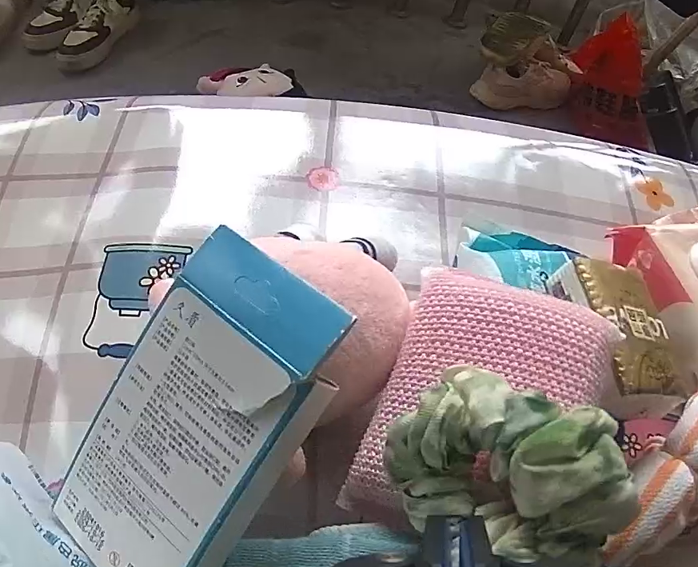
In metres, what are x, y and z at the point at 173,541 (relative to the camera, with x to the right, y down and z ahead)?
(-0.062, 0.083, 0.183)

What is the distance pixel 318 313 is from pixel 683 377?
23.5 centimetres

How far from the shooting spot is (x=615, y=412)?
239 millimetres

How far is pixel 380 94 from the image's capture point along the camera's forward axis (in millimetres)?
1161

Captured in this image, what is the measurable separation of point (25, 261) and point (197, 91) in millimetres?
805

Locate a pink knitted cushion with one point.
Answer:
[494, 356]

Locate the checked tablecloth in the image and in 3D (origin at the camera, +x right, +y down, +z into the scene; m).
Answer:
[255,165], at (-0.061, -0.076, 0.375)

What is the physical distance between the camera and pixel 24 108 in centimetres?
39.6

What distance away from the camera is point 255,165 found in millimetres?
374

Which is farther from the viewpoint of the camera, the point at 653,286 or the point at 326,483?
the point at 653,286

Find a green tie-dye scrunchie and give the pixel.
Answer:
(511, 461)

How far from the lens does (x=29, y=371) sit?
276mm

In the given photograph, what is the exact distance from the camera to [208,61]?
3.819 ft

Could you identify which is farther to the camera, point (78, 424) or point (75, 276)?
point (75, 276)

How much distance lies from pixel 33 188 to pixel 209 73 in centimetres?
87.2

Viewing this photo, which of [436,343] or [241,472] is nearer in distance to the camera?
[241,472]

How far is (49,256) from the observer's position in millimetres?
319

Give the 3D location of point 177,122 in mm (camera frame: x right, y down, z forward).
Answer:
(-121, -113, 392)

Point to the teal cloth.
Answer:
[326,549]

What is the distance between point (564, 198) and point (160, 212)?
0.268 m

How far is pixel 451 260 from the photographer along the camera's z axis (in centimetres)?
34.8
